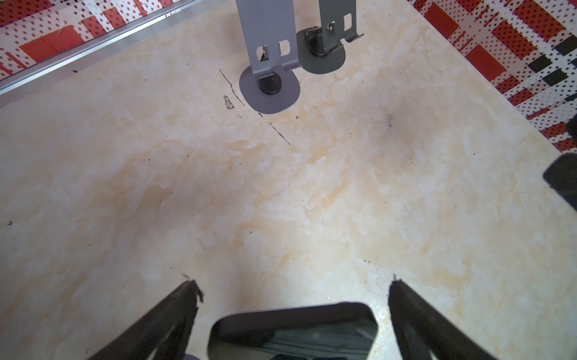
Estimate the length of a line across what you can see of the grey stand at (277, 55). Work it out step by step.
Actual size ≈ 5.9 cm
Endpoints: (249, 57), (298, 55)
Size in pixels = √((298 - 249)² + (57 - 55)²) = 49 px
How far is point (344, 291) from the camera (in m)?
0.23
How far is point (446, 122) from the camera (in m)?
0.31
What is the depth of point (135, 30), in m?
0.31
